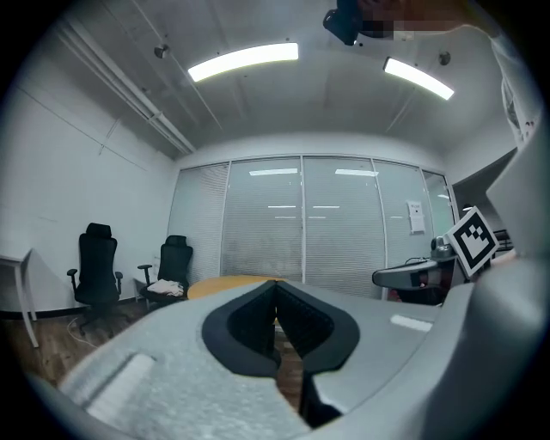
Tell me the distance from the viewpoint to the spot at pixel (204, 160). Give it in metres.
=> 2.03
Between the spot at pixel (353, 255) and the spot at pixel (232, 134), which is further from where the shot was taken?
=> spot at pixel (232, 134)
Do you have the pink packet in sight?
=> no
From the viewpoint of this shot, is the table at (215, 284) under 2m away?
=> yes
